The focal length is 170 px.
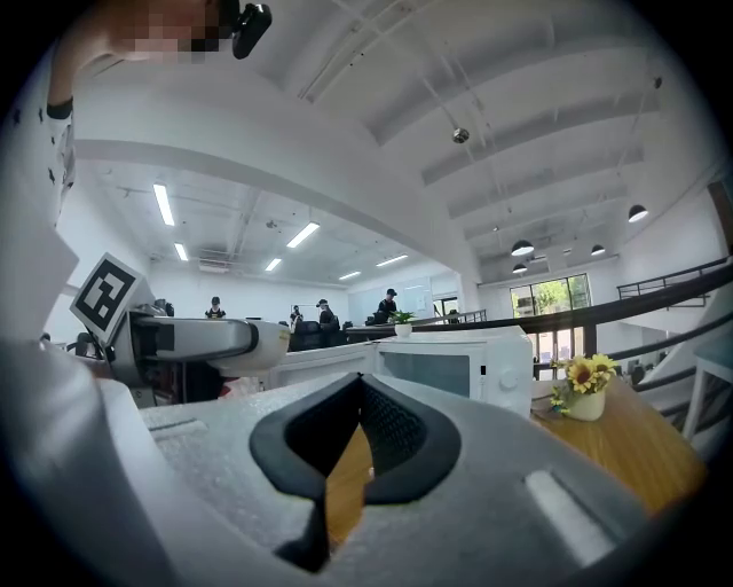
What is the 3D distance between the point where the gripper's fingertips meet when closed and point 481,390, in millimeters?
406

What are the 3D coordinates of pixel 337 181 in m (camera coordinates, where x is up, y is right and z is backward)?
(1.084, -0.279, -1.550)

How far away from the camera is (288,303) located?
5.638m

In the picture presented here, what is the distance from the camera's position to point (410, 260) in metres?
5.332

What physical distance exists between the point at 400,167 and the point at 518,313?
206.23 inches

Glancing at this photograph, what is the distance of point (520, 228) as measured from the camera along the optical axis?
375.9 cm

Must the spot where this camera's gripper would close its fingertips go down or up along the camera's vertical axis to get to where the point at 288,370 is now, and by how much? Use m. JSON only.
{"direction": "down", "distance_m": 0.138}

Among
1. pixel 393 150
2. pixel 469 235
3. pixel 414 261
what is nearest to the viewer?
pixel 393 150

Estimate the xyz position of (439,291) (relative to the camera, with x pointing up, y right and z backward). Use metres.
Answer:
(-0.036, 2.283, -5.110)

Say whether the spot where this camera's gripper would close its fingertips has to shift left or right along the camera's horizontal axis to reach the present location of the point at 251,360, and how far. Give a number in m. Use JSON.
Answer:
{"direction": "left", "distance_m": 0.084}

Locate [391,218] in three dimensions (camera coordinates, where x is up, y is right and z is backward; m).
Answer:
(0.916, 0.327, -2.091)

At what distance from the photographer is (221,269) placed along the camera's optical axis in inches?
181.66

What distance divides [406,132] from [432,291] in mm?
4258

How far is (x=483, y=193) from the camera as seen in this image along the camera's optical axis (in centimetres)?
314.2

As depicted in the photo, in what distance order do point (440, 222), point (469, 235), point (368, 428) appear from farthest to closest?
point (469, 235)
point (440, 222)
point (368, 428)

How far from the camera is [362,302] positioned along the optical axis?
5.705 metres

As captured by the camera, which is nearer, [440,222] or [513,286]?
[440,222]

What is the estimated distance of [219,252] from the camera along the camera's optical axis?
14.302 feet

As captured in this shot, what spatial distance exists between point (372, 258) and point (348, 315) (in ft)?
6.845

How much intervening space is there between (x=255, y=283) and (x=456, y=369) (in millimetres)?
6190

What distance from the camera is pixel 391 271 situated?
574.1 centimetres

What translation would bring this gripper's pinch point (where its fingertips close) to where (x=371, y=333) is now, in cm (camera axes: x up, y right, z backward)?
(-26.4, 5.4, -116.3)

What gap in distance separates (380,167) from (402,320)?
7.778 ft

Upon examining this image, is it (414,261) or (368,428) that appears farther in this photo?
(414,261)

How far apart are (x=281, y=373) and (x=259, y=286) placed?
600.8 centimetres

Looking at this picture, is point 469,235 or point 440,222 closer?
point 440,222

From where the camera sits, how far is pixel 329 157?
4.984 ft
